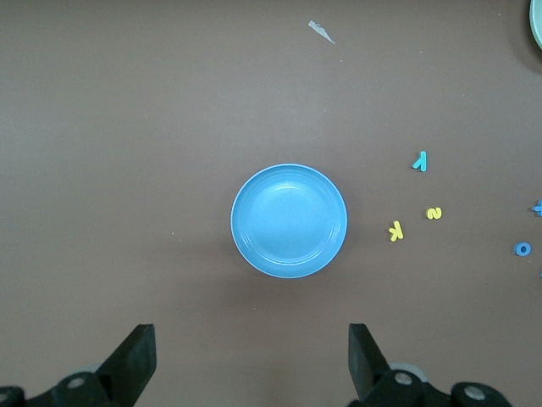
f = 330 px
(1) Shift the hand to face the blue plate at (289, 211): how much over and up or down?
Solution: To aim the arm at the blue plate at (289, 211), jog it 3.7 centimetres right and 1.9 centimetres up.
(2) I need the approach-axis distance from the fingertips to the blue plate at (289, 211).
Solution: The axial distance from the jaws to the blue plate at (289, 211) is 41.3 centimetres.
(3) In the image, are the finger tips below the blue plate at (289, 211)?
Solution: Yes.
